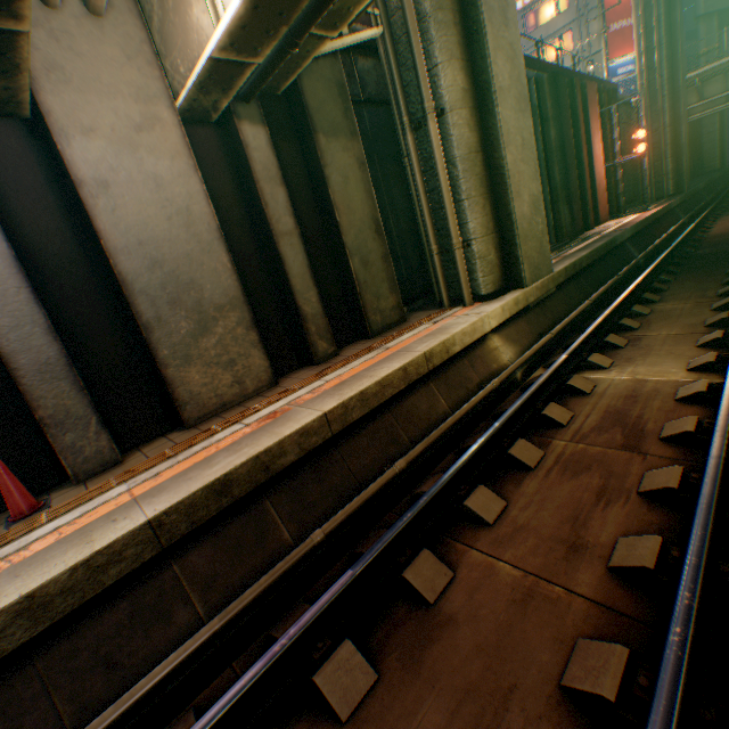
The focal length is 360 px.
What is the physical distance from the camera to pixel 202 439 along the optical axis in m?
4.61

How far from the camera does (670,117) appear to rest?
20.2 metres

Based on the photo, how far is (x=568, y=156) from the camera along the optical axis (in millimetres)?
14328

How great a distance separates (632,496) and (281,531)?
349 cm

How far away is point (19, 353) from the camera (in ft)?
13.1

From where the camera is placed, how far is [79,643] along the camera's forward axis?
283 cm

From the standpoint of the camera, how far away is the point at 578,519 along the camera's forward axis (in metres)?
3.40

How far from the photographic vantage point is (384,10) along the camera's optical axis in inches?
265

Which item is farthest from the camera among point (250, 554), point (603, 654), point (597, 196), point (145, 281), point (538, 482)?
point (597, 196)

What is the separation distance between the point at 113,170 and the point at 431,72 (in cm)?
586

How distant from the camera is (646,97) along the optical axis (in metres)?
20.2

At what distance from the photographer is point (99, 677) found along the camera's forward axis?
281cm

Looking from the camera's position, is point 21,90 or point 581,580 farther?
point 21,90

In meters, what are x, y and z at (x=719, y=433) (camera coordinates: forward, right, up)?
(3.42, 3.33, -0.65)

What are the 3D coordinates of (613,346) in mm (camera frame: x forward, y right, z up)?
(6762, 4617, 328)

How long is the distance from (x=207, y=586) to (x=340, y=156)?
22.9 ft

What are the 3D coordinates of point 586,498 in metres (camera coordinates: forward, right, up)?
(3.61, 2.20, -1.33)

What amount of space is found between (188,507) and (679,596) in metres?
3.73

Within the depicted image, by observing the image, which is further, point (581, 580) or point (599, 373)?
point (599, 373)

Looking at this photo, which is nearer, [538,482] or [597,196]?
[538,482]

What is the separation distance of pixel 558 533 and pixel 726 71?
102ft

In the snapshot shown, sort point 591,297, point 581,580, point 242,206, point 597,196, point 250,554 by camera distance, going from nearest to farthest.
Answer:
point 581,580
point 250,554
point 242,206
point 591,297
point 597,196

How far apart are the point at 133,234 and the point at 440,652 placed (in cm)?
554
